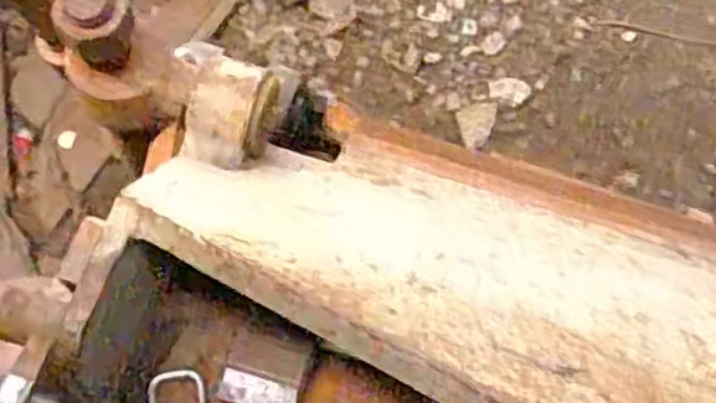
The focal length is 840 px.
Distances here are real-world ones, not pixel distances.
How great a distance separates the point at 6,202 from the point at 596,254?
111.3 cm

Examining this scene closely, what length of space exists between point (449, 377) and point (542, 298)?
0.113m

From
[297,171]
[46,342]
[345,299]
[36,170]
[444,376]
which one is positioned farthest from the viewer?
[36,170]

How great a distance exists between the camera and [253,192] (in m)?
0.456

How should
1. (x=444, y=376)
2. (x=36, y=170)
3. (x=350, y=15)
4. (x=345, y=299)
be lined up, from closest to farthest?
(x=444, y=376)
(x=345, y=299)
(x=36, y=170)
(x=350, y=15)

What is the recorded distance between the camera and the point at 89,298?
39.1 centimetres

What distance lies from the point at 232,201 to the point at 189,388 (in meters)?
0.119

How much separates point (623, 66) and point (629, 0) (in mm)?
143

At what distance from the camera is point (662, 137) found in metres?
1.478

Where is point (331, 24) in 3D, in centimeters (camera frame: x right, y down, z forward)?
(-4.6, -31.9, 155.4)

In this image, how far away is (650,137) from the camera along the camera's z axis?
1.477 metres

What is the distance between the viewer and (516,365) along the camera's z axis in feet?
1.146

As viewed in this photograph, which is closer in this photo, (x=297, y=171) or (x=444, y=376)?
(x=444, y=376)

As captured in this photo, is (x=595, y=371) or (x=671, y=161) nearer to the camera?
(x=595, y=371)

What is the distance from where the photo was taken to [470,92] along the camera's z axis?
1.510 meters

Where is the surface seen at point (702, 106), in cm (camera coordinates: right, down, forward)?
(61.3, -16.9, 148.9)

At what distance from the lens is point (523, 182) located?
1.961ft

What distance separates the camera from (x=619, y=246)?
1.755 feet

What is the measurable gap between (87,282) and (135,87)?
5.25 inches

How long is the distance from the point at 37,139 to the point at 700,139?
1.125 m

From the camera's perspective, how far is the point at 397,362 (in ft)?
1.111

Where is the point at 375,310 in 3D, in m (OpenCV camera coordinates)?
(0.008, 0.047, 0.360)

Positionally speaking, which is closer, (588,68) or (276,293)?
(276,293)
